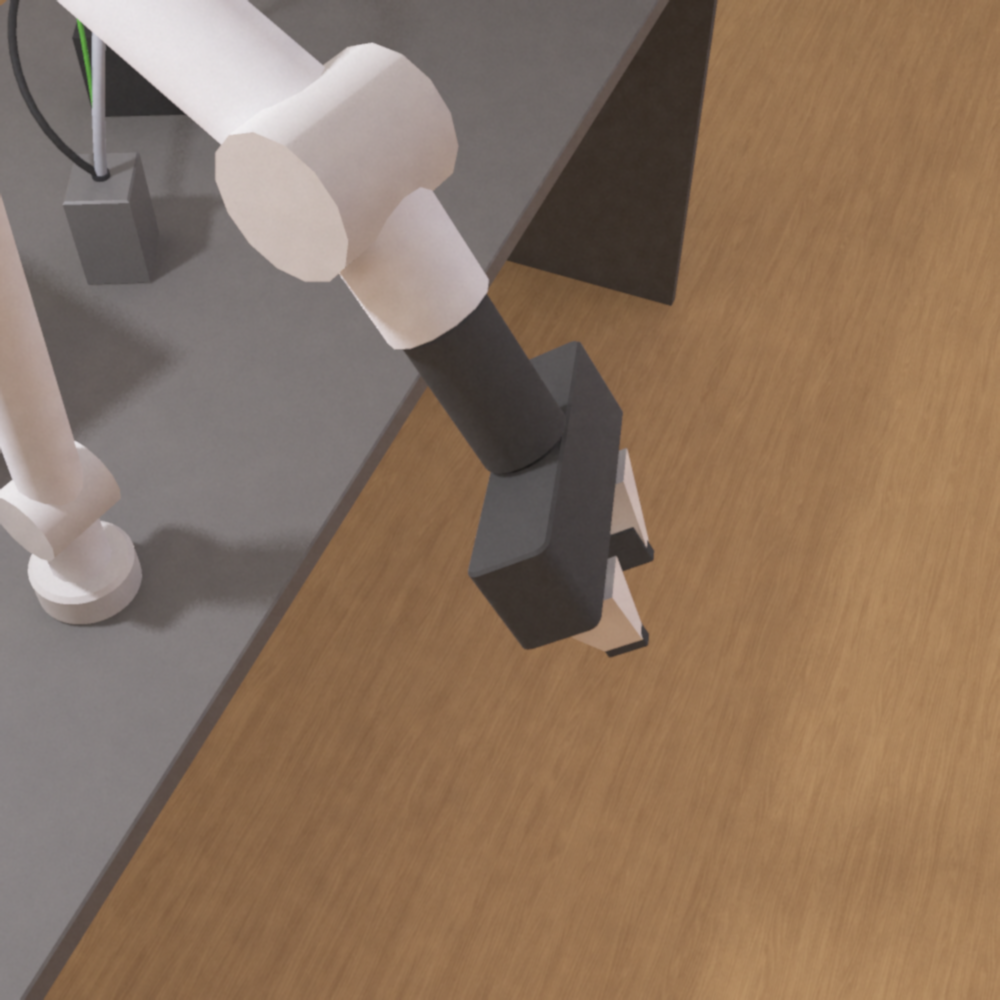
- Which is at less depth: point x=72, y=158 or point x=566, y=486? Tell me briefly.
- Pretty sure it's point x=566, y=486.
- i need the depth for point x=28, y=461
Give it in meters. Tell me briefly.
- About 0.883 meters.
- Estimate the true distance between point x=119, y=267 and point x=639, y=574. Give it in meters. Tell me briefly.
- I get 0.951 meters.
